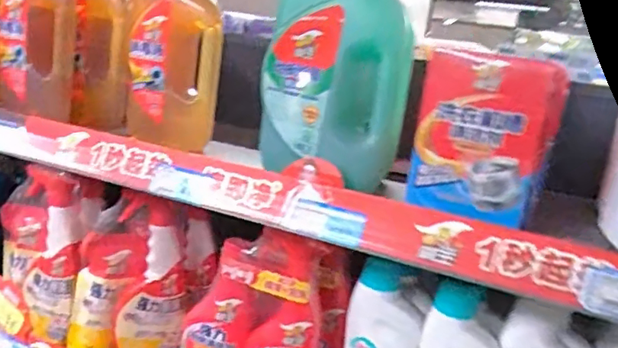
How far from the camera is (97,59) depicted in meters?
0.819

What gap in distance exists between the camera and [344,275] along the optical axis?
2.295 feet

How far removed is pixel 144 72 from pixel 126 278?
0.291 meters

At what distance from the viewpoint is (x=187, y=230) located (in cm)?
81.7

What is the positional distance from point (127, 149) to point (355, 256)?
1.037 feet

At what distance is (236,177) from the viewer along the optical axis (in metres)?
0.635

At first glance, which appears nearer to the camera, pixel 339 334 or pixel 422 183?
pixel 422 183

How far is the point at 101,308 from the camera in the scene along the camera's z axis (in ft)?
2.557

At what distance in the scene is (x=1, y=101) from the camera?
0.808 m

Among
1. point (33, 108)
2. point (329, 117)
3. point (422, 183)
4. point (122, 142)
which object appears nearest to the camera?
point (422, 183)

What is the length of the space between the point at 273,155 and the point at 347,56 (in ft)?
0.686

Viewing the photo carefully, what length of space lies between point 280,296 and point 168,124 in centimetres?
29.4

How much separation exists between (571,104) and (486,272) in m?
0.379

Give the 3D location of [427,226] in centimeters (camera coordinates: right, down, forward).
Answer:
(12.1, 5.3, 56.1)

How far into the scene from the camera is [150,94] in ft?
2.501

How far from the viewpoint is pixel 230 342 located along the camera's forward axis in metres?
0.710

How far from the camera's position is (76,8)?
2.626 ft

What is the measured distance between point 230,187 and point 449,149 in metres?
0.246

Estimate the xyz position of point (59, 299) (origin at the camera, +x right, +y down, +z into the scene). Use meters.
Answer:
(-0.357, 0.180, 0.792)

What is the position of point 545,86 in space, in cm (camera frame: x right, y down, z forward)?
(23.5, -8.7, 54.7)

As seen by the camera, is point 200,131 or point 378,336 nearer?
point 378,336

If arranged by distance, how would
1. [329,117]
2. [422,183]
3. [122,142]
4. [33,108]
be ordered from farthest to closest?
[33,108] > [122,142] > [329,117] > [422,183]

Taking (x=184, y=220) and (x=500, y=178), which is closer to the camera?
(x=500, y=178)
